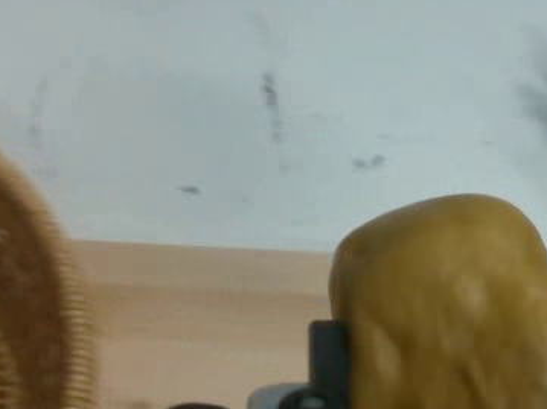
(1) For the spot at (2, 174) and the spot at (409, 350), how much farther from the camera is the first?
Solution: 180 millimetres
(2) Where along the depth axis is the spot at (52, 351), counting from the camera?
Solution: 347 millimetres
(3) How much distance separates the camera from the spot at (396, 344)?
Solution: 165 millimetres
(4) Give me the range from the camera to the spot at (424, 309).
Solution: 166 millimetres
(5) what is distance of the spot at (416, 269) to the camera
Solution: 169 millimetres
(6) Determine the distance from the spot at (52, 351) to the spot at (418, 262).
Solution: 212 millimetres
